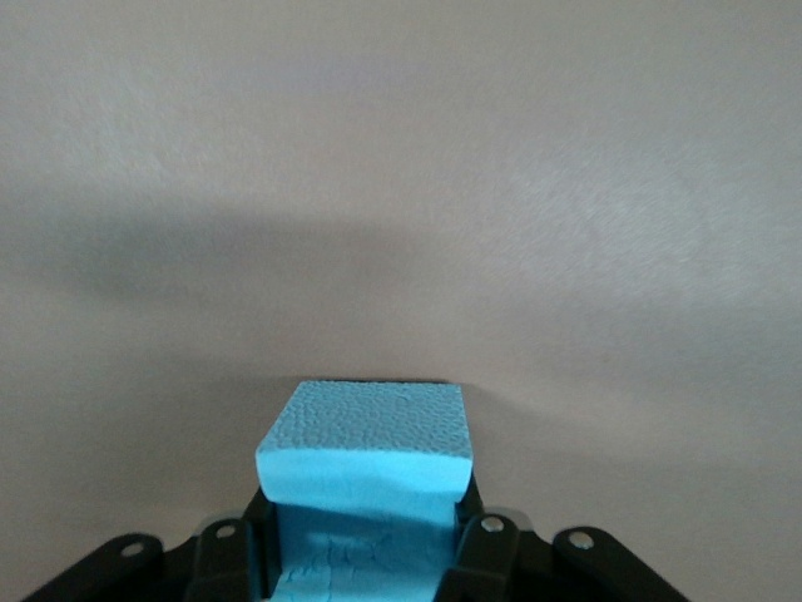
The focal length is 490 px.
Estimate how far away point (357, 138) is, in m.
0.176
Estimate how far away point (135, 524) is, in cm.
19.8
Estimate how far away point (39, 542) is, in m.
0.200
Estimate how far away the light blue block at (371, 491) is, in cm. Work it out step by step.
Real span ≈ 5.2 cm
Edge pixels: (265, 491), (464, 491)
Span in pixels = 464 - 265 = 199 px
Distance from the camera = focal length · real span / span in pixels = 490 · 5.2 / 199 = 12.8 cm
